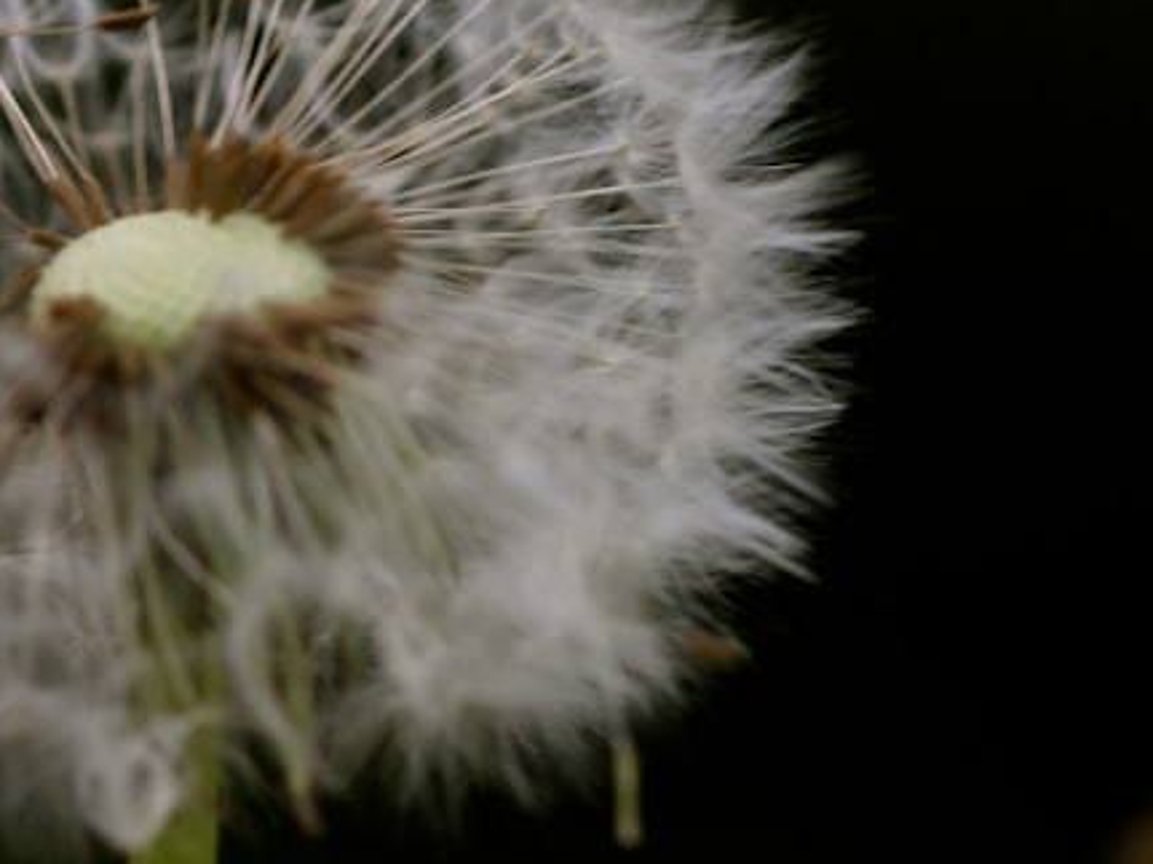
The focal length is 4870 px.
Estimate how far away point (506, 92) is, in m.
0.195
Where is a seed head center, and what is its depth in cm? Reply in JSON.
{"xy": [175, 276], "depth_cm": 16.8}
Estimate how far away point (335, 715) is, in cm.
16.9
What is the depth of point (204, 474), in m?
0.167
